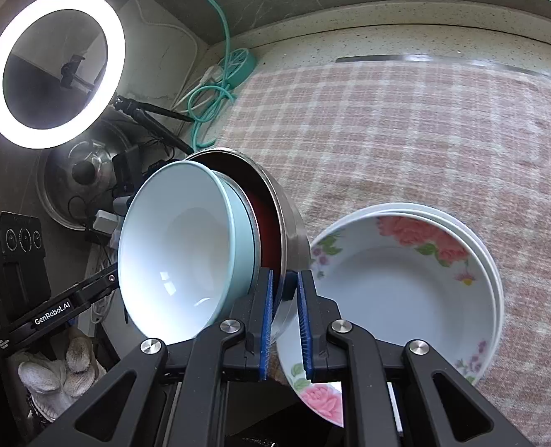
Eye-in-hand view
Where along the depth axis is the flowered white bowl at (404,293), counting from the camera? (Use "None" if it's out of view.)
Close to 0.184 metres.
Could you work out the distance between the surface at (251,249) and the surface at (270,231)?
Looks like 0.016 metres.
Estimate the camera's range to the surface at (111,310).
Somewhere near 0.566 metres.
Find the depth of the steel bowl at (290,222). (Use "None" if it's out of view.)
Roughly 0.132 metres.
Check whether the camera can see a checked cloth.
Yes.
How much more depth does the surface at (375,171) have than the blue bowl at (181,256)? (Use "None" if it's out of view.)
Roughly 0.078 metres farther from the camera.
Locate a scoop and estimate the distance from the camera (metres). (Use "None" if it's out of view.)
None
